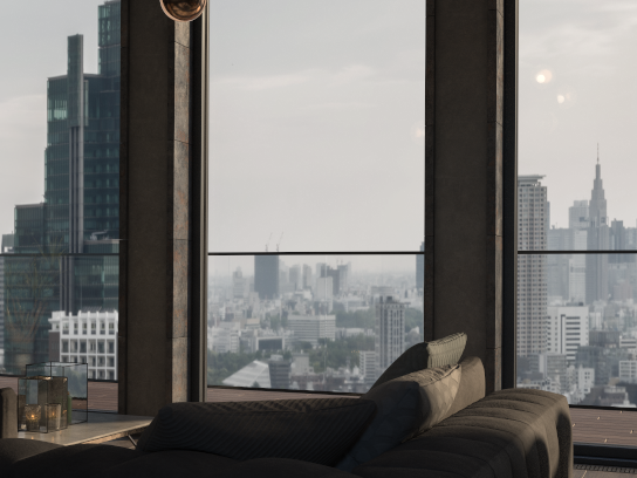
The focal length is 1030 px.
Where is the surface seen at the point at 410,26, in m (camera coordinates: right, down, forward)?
(0.52, -1.23, 6.11)

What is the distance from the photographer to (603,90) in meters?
5.75

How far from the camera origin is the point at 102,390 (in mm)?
6676

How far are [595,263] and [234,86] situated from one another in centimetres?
239

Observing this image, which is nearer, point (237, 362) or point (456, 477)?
point (456, 477)

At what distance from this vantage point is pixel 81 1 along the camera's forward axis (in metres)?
6.84

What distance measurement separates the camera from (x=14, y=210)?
6.96 metres

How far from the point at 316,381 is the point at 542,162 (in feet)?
5.93

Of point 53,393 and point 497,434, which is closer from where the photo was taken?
point 497,434

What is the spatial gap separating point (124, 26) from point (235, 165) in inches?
43.6

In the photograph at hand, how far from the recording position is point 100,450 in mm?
2108

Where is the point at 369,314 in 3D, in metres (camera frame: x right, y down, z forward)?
(0.29, 0.44, 6.11)

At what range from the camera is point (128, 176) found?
6.37 meters

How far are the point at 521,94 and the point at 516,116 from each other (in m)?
0.12

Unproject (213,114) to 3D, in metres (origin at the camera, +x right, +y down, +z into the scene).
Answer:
(-0.66, -0.78, 6.49)

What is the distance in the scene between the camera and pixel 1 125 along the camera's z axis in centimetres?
702

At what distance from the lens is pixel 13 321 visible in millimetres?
6927

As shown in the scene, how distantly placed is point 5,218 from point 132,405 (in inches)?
66.8

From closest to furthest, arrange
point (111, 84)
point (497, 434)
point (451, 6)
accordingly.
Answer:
1. point (497, 434)
2. point (451, 6)
3. point (111, 84)

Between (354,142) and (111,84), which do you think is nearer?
(354,142)

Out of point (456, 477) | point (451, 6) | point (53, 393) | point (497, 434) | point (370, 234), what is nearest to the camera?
point (456, 477)

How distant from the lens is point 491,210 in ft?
18.4

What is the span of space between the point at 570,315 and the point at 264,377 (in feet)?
6.01
